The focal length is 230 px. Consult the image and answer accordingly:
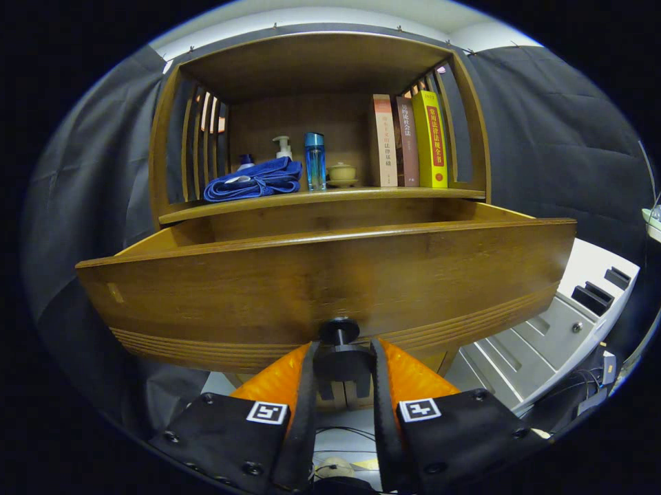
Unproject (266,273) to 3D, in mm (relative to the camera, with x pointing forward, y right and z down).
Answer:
(133, -39, 18)

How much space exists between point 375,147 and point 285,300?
19.24 inches

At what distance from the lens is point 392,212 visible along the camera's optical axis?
444mm

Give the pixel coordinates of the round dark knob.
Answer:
(339, 331)

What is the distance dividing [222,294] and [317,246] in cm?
7.5

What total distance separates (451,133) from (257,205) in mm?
404

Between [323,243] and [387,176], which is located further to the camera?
[387,176]

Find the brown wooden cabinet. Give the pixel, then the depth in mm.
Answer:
[322,124], 570 mm

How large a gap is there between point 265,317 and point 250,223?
329mm

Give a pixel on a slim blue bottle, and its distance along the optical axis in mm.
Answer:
(314,161), 560 mm

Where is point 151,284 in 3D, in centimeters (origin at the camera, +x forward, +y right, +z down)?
(13.1, -13.9, 3.1)

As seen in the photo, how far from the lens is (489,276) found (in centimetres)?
14.8

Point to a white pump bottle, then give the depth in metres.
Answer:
(283, 146), 0.559 metres

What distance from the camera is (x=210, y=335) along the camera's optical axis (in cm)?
14.8

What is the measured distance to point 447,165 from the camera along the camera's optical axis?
0.397 meters

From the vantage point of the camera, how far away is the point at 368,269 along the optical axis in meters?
0.137

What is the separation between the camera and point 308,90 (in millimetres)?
513

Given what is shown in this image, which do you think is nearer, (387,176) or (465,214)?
(465,214)

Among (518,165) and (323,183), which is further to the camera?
(518,165)

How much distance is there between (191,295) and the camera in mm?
135

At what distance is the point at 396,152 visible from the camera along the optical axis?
0.469m

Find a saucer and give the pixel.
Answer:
(342, 183)

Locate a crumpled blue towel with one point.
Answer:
(252,182)
